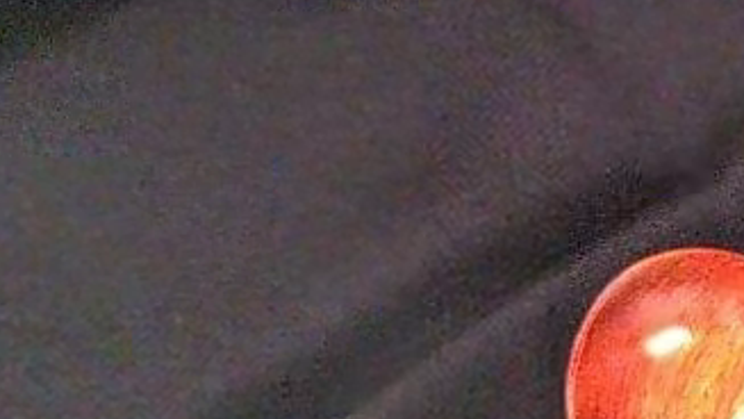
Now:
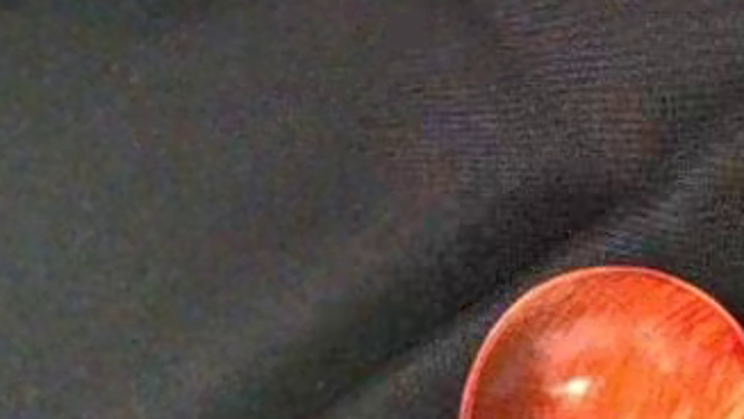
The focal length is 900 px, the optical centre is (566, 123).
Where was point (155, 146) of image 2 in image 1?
[284, 118]
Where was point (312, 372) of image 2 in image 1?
[417, 313]
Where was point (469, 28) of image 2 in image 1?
[557, 31]
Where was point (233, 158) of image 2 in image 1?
[351, 131]
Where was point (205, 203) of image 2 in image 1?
[327, 168]
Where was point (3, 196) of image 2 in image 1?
[152, 153]
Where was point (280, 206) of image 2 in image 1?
[392, 173]
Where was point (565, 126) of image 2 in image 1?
[637, 118]
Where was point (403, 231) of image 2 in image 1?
[497, 199]
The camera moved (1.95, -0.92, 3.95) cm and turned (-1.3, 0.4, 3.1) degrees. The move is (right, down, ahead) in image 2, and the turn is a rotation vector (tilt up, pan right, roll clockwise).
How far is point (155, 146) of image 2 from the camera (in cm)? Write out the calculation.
Match in image 1: (284, 118)
Lens distortion: small
With the camera's turn undone = (284, 118) rotated by (1.3, -0.4, -3.1) degrees = (277, 113)
Shift in x = 277 - 155 = 122 px
Pixels from centre = 277 - 566 = -289 px
Depth = (focal length · move right - pixels from centre · move ahead) / shift = (900 · 1.95 - (-289) · 3.95) / 122 = (1755 - (-1141.55)) / 122 = 2896.55 / 122 = 23.7 cm
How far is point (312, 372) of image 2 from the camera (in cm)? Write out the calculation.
Match in image 1: (417, 313)
Lens distortion: small
With the camera's turn undone = (417, 313) rotated by (1.3, -0.4, -3.1) degrees = (421, 300)
Shift in x = 421 - 312 = 109 px
Pixels from centre = 421 - 566 = -145 px
Depth = (focal length · move right - pixels from centre · move ahead) / shift = (900 · 1.95 - (-145) · 3.95) / 109 = (1755 - (-572.75)) / 109 = 2327.75 / 109 = 21.4 cm
